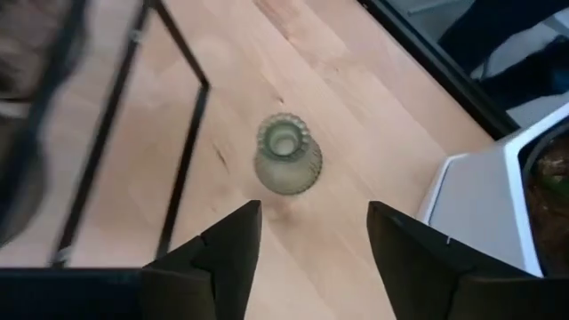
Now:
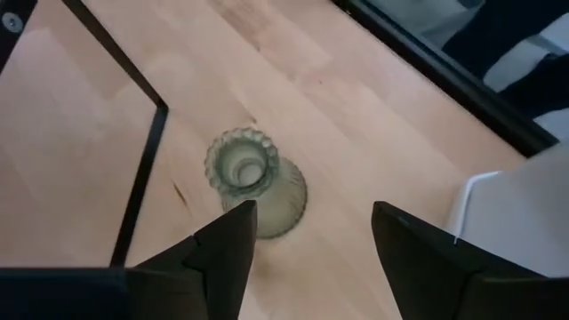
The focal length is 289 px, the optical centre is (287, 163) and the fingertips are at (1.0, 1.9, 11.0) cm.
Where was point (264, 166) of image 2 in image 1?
[297, 142]
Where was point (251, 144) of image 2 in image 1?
[289, 125]
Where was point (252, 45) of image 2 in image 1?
[281, 34]
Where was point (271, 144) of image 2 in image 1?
[305, 126]
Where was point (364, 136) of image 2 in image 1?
[369, 117]
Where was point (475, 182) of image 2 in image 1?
[451, 161]
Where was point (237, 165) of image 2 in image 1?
[276, 138]
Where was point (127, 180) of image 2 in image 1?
[178, 142]
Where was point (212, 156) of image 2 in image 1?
[262, 133]
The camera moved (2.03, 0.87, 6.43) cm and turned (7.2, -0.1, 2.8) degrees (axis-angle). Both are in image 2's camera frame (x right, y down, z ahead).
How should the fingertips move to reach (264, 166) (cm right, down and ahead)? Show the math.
Same point in image 1: (297, 142)
Lens distortion: small
With the camera's turn undone = (297, 142) rotated by (-7.2, 0.1, -2.8) degrees = (297, 178)
Shift in x = 297 - 264 = 33 px
Pixels from centre = 297 - 287 = 10 px
Depth = (focal length * move right - pixels from centre * move ahead) / shift = (289 * 2.03 - 10 * 6.43) / 33 = (586.67 - 64.3) / 33 = 522.37 / 33 = 15.8 cm
Right of the camera = (x - centre x) * depth / focal length = (264 - 287) * 15.8 / 289 = -1.3 cm
Down from the camera = (y - centre y) * depth / focal length = (166 - 163) * 15.8 / 289 = 0.2 cm
From the fingertips = (right, down, depth) - fingertips = (-1.3, 0.2, 15.8) - (1.0, 1.9, 11.0) = (-2.3, -1.7, 4.8) cm
Is that point where the fingertips would close? no
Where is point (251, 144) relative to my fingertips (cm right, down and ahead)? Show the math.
Same point in image 1: (289, 125)
Lens distortion: small
With the camera's turn undone = (289, 125) rotated by (-7.2, 0.1, -2.8) degrees = (289, 161)
Shift in x = 289 - 251 = 38 px
Pixels from centre = 289 - 287 = 2 px
Depth = (focal length * move right - pixels from centre * move ahead) / shift = (289 * 2.03 - 2 * 6.43) / 38 = (586.67 - 12.86) / 38 = 573.81 / 38 = 15.1 cm
Right of the camera = (x - centre x) * depth / focal length = (251 - 287) * 15.1 / 289 = -1.9 cm
Down from the camera = (y - centre y) * depth / focal length = (144 - 163) * 15.1 / 289 = -1.0 cm
From the fingertips = (right, down, depth) - fingertips = (-1.9, -1.0, 15.1) - (1.0, 1.9, 11.0) = (-2.9, -2.9, 4.1) cm
Is that point where the fingertips would close? no
